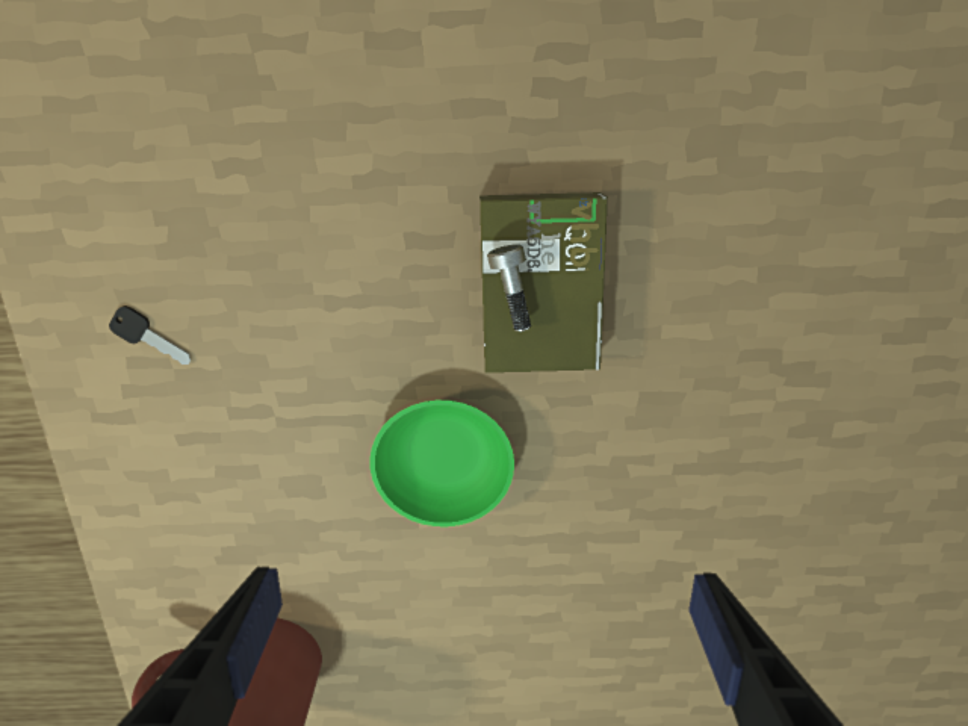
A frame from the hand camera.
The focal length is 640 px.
- How far do the fingertips need to slide left or right to match up with the key?
(A) right by 20.1cm
(B) left by 20.1cm
- B
- find the forward offset of the mug from the fingertips along the gripper's axis
(A) 19.4cm
(B) 38.8cm
- A
- Determine how far the end effector tips are from the box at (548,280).
(A) 5.4cm
(B) 23.4cm
(C) 11.3cm
- B
- In your own frame, how far and which ways do you need to move to touch the bolt, in centimeters?
- right by 1.2cm, up by 0.4cm and forward by 21.7cm
- Need the left-right offset of the bowl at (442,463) wrt the fingertips.
(A) left by 2.9cm
(B) right by 2.9cm
- A
- Shift the hand to face the mug: how much over and up or down?
(A) left by 13.6cm and up by 25.0cm
(B) left by 13.6cm and down by 25.0cm
(C) right by 13.6cm and up by 25.0cm
(D) right by 13.6cm and down by 25.0cm
- B
- I need the distance from the fingertips to point (330,132).
(A) 27.7cm
(B) 15.9cm
(C) 5.2cm
(D) 9.1cm
- A
